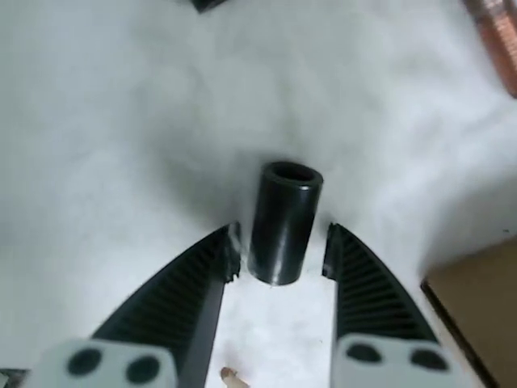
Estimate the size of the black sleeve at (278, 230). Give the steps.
Actual size ~ 4.4 cm
Edges: (266, 283), (295, 162)
Size in pixels = sqrt((295 - 266)**2 + (283 - 162)**2) = 124 px
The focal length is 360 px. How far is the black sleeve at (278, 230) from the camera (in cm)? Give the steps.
Distance = focal length * actual size / size in pixels = 360 * 4.4 / 124 = 12.8 cm
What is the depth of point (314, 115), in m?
0.126
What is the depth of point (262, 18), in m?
0.112
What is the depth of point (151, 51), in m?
0.115
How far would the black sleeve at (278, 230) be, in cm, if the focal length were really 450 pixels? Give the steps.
Distance = focal length * actual size / size in pixels = 450 * 4.4 / 124 = 16.0 cm
